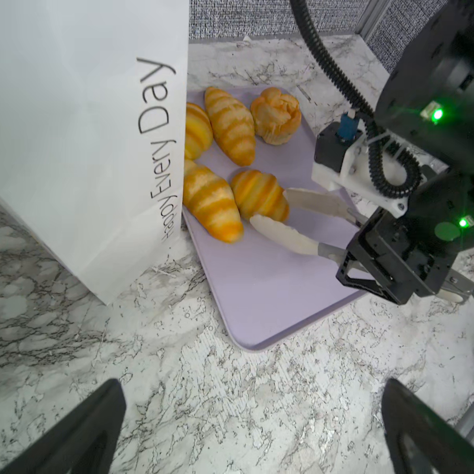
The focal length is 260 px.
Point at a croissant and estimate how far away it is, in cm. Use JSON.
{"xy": [229, 115], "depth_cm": 38.5}
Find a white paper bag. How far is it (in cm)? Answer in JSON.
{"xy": [45, 86], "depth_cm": 9.8}
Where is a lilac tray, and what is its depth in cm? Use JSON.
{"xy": [277, 288], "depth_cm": 35.0}
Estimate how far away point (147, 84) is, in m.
0.139
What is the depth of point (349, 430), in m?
0.312
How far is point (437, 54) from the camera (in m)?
0.127
